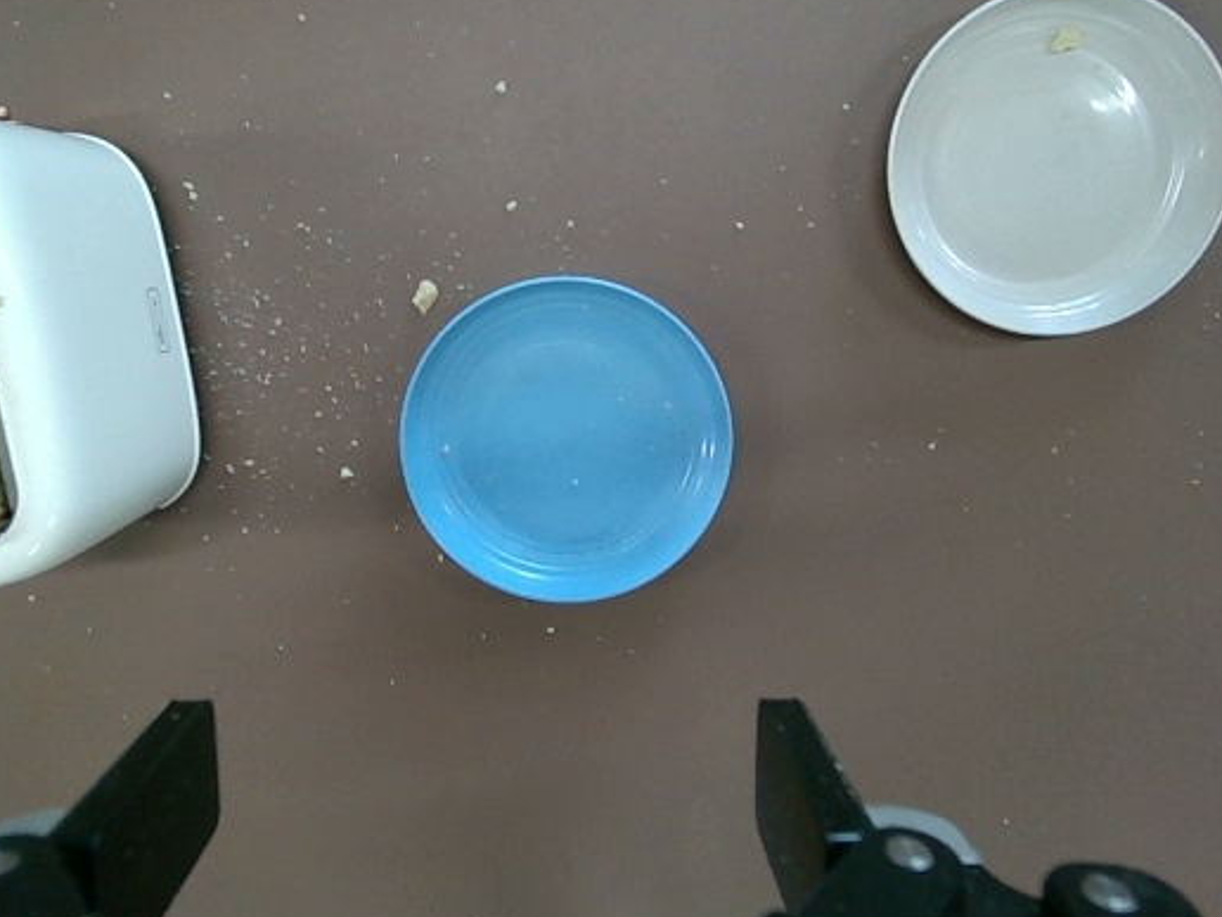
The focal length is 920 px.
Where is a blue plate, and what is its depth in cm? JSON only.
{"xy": [567, 437], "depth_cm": 56.7}
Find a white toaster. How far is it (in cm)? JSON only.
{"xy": [67, 340], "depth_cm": 43.0}
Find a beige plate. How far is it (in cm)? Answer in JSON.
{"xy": [1062, 155], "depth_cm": 53.3}
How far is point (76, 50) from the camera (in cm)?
54.5
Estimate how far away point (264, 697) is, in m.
0.60
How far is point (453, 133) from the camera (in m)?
0.55
